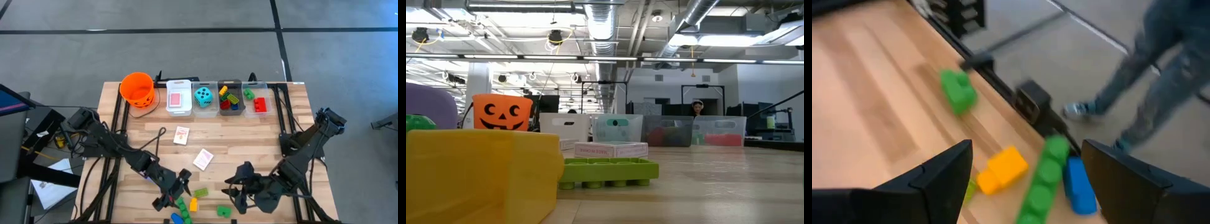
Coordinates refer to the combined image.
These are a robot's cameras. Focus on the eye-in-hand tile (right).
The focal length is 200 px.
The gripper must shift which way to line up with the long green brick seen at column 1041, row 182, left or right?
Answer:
right
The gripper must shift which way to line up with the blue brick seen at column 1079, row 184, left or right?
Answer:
right
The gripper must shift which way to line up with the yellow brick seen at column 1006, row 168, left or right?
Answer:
left
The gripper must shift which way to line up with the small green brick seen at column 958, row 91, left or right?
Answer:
left
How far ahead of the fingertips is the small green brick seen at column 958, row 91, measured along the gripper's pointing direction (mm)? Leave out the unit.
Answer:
177
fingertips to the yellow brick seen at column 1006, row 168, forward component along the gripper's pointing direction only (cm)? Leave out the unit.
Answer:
9.6
